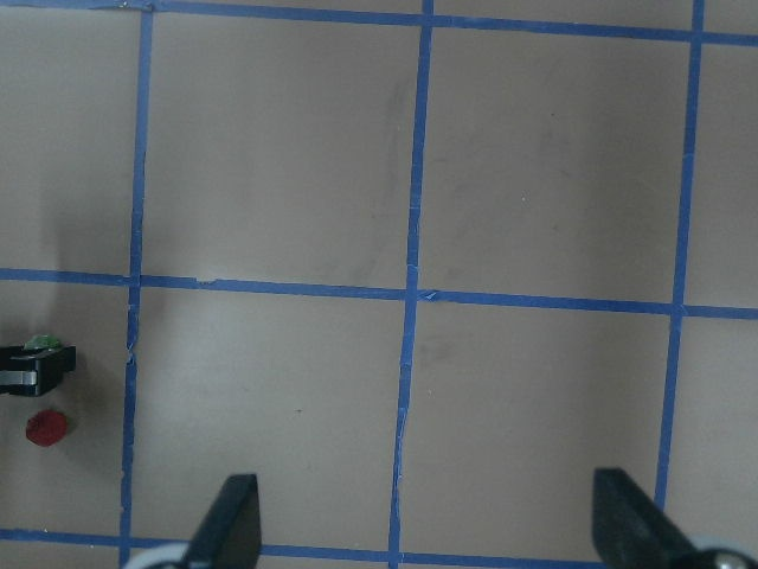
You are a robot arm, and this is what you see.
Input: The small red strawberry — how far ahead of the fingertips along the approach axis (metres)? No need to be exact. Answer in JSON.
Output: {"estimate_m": 0.30}
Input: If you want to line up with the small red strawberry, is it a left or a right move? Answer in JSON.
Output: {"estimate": "left"}
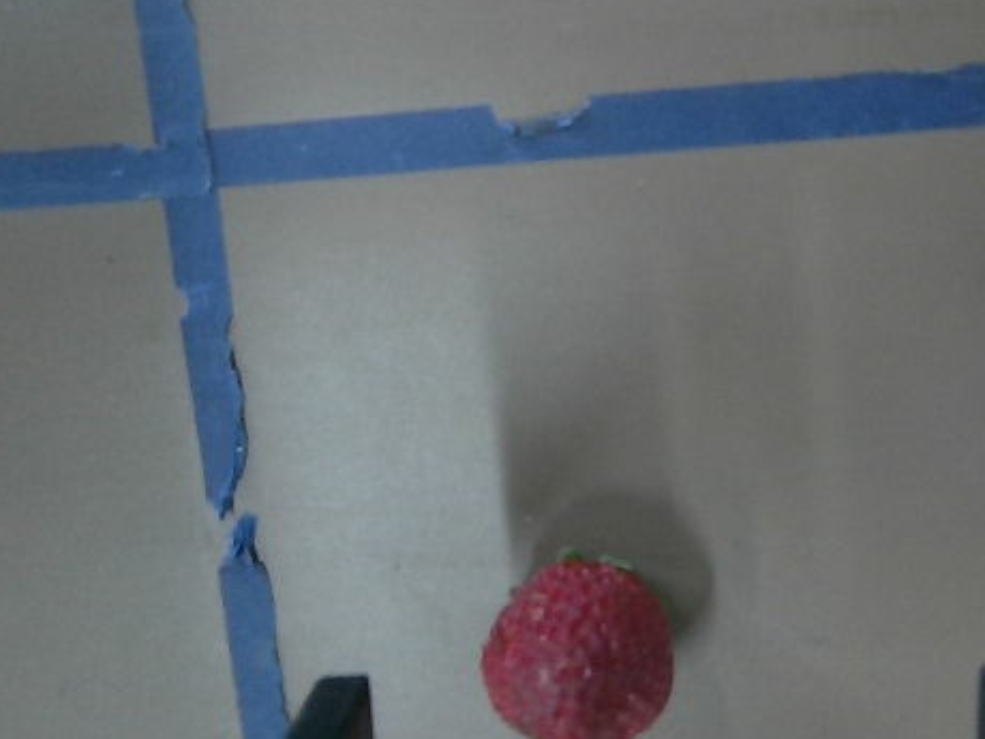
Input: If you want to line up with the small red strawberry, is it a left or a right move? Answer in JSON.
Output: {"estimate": "left"}
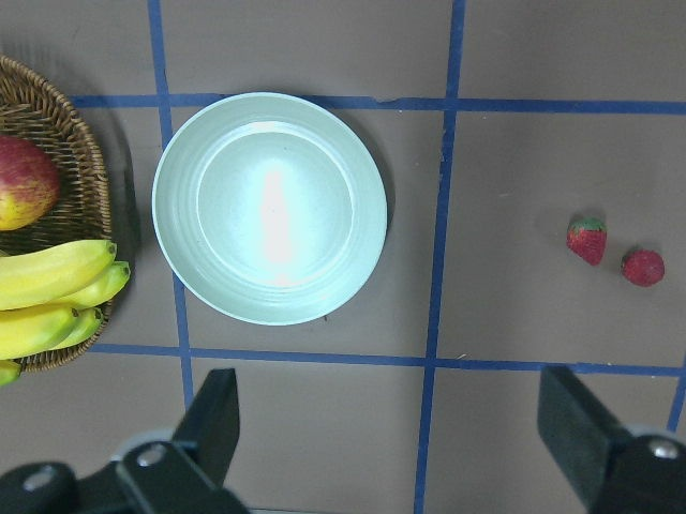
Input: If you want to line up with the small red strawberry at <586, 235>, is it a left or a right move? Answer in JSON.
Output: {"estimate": "right"}
